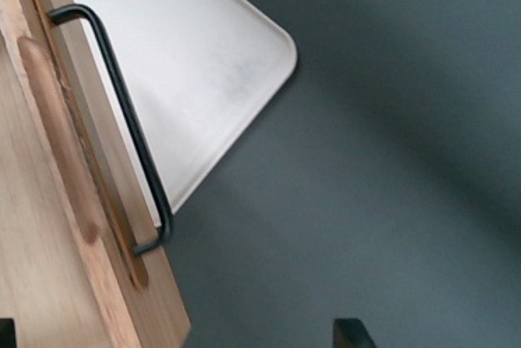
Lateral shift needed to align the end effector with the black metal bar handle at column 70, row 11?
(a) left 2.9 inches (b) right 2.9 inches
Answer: a
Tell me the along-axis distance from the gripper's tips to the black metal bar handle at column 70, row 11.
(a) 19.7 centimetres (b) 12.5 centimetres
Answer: a
